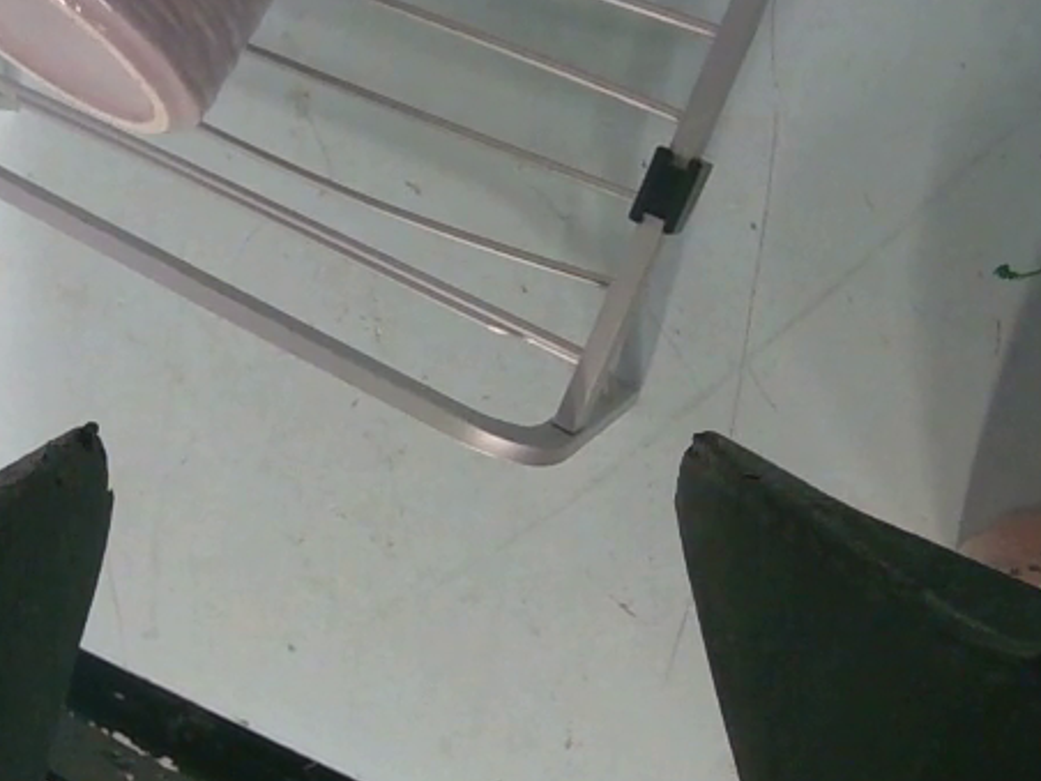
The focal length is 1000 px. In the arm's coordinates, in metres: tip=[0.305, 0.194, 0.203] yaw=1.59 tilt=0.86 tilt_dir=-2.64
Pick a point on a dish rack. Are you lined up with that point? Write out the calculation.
Dish rack: at (606, 353)
Going straight down, the gripper lands at: (624, 337)
Offset right in the image ~ -0.004 m
Offset up in the image ~ -0.004 m
Image right, in the arm's axes = (cos(yaw), sin(yaw)) = (cos(1.59), sin(1.59)) = (-0.019, 1.000)
Image up, in the arm's axes = (-sin(yaw), cos(yaw)) = (-1.000, -0.019)
Move = offset right * image right + offset up * image up = -0.004 * (-0.019, 1.000) + (-0.004) * (-1.000, -0.019) = (0.004, -0.004) m
Goal = tip + move = (0.305, 0.194) + (0.004, -0.004) = (0.309, 0.190) m
Distance to move = sqrt(0.004**2 + (-0.004)**2) = 0.006 m
Lined up (within 0.02 m)? 0.006 < 0.02, so yes
